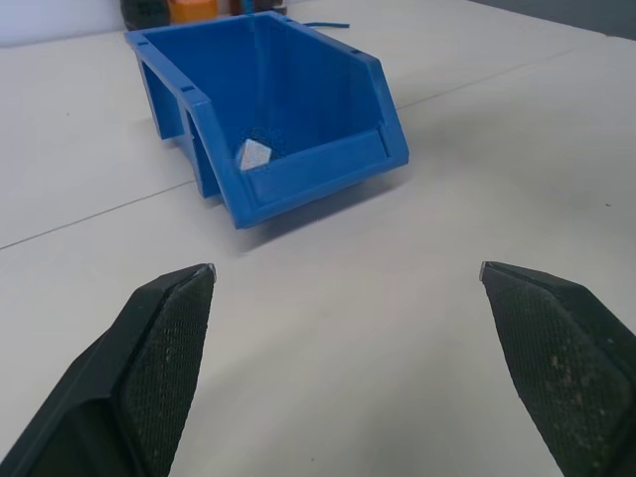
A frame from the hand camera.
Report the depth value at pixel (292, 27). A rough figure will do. 32 cm
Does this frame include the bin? yes
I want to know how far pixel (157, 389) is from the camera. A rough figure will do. 7 cm
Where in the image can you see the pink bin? not in view
